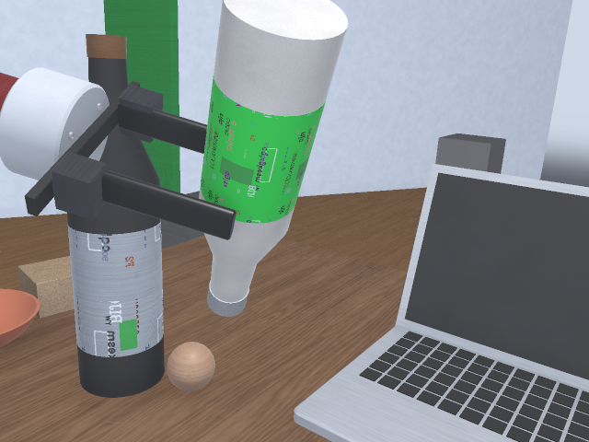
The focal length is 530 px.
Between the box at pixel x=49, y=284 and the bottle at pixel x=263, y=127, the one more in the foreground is the bottle.
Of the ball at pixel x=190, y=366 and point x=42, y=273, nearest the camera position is the ball at pixel x=190, y=366.
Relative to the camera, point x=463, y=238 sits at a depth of 56 cm.
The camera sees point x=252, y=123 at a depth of 26 cm.
